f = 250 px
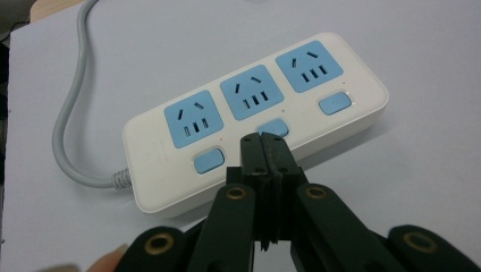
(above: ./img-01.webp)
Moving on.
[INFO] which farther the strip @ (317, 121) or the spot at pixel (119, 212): the spot at pixel (119, 212)
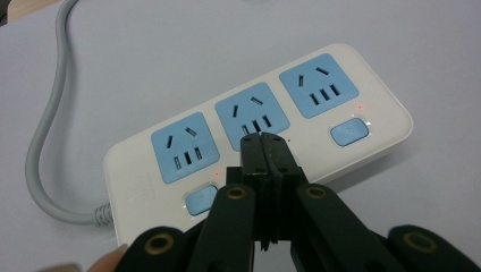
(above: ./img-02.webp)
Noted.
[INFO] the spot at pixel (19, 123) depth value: 20.8 cm
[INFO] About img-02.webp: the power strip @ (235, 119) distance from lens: 14.1 cm
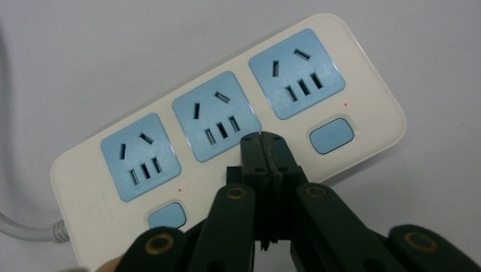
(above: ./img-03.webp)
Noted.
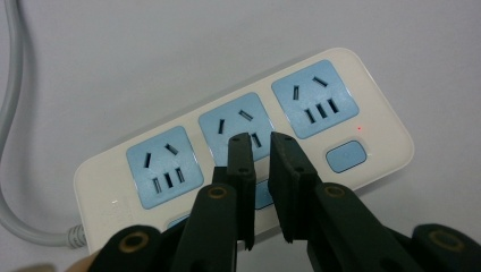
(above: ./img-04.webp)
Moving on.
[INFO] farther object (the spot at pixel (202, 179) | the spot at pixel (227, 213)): the spot at pixel (202, 179)
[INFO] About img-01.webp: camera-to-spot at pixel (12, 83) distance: 25.4 cm
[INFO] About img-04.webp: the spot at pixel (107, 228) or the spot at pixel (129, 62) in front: the spot at pixel (107, 228)
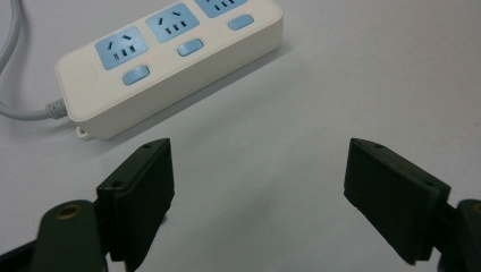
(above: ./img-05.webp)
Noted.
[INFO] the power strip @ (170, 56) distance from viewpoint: 17.2 cm
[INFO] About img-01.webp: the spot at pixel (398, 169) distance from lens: 15.6 cm
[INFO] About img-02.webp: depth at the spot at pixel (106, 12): 24.6 cm
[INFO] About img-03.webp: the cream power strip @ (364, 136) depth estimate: 10.6 cm
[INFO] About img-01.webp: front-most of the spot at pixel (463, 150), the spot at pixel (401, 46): the spot at pixel (463, 150)
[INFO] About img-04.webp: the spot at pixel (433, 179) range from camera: 13.8 cm
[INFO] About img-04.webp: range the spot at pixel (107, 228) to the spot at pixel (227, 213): 9.1 cm
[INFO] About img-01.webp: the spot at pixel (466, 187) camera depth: 14.6 cm
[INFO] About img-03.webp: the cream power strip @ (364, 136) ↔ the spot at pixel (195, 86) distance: 8.1 cm
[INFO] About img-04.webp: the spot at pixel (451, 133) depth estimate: 14.3 cm
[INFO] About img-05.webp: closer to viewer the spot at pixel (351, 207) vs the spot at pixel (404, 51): the spot at pixel (351, 207)
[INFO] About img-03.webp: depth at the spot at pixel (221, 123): 11.6 cm
